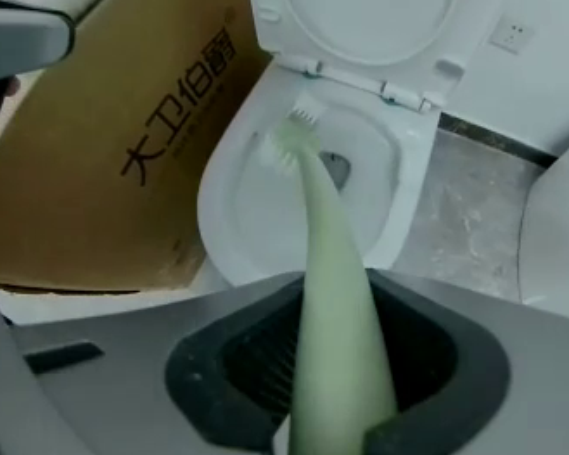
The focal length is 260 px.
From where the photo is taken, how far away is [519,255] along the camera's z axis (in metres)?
0.684

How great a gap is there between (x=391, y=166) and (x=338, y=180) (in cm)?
23.1

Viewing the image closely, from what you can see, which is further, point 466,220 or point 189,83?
point 466,220

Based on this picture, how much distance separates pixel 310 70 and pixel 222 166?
0.242 m

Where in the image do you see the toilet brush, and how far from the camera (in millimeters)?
(329,289), 95 millimeters

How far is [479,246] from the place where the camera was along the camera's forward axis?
71.8 centimetres

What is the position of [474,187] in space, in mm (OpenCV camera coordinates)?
(643, -102, 742)

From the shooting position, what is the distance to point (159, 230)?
0.595 metres

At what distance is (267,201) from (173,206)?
218 millimetres

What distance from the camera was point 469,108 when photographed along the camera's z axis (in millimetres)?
622

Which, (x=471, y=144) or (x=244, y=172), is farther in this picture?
(x=471, y=144)

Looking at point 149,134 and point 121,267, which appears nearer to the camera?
point 149,134

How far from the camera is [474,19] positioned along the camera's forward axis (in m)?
0.192

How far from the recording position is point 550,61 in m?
0.328

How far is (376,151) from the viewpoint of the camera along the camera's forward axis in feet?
1.658

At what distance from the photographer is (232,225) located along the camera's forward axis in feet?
1.557

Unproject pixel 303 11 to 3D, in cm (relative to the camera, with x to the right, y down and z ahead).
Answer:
(1.6, -32.9, 31.4)

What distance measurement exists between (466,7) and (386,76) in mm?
186
